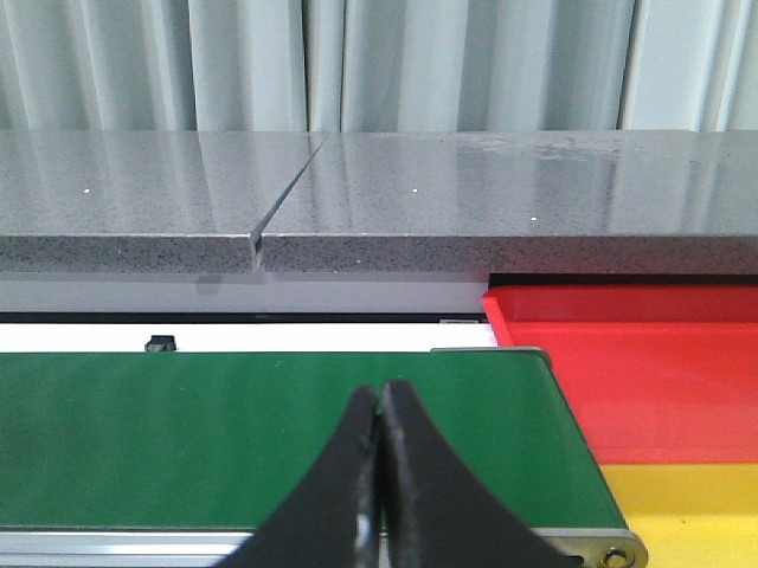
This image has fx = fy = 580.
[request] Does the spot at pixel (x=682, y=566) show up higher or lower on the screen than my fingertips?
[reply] Lower.
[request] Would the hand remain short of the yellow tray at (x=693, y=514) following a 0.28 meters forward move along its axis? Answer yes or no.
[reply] No.
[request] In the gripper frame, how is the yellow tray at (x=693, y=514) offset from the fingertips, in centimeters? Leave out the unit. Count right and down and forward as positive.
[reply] +18.1, +18.3, +17.5
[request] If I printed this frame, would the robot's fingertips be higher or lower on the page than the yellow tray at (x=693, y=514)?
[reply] Higher.
